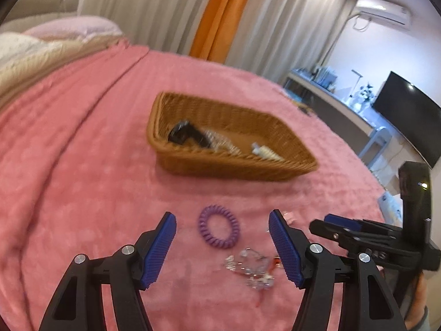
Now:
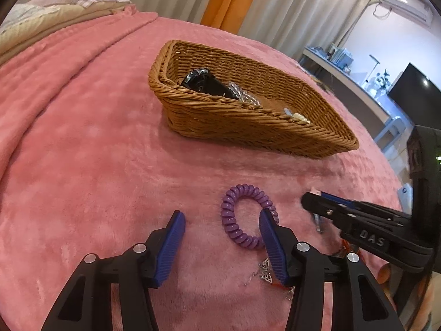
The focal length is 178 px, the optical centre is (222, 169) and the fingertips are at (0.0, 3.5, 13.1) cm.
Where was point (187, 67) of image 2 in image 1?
[174, 115]
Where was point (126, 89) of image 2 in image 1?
[128, 135]
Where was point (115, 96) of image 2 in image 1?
[120, 140]
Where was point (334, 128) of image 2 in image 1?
[296, 155]
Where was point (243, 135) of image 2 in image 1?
[215, 171]
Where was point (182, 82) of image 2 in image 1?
[169, 135]
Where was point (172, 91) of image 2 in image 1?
[162, 147]
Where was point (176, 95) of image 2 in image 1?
[164, 149]
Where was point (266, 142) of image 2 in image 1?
[234, 174]
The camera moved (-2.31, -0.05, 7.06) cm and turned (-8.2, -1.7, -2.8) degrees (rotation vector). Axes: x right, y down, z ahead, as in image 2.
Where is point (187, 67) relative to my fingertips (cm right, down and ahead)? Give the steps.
Match in image 1: (174, 115)
Lens distortion: too large to triangulate
Estimated depth: about 24.0 cm
Right of the camera: about -5.4 cm
Down from the camera: about -16.0 cm
Offset = (right, down, depth) - fingertips = (-5.4, -16.0, 24.0) - (0.0, 3.5, 13.1) = (-5.4, -19.5, 10.9) cm
If I closed now, would that point be between the fingertips? no
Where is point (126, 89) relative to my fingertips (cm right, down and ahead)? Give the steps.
Match in image 1: (128, 135)
Lens distortion: too large to triangulate
Estimated depth: about 18.8 cm
Right of the camera: about -12.4 cm
Down from the camera: about -10.3 cm
Offset = (right, down, depth) - fingertips = (-12.4, -10.3, 18.8) - (0.0, 3.5, 13.1) = (-12.4, -13.8, 5.7) cm
If I closed now, would that point be between the fingertips? no
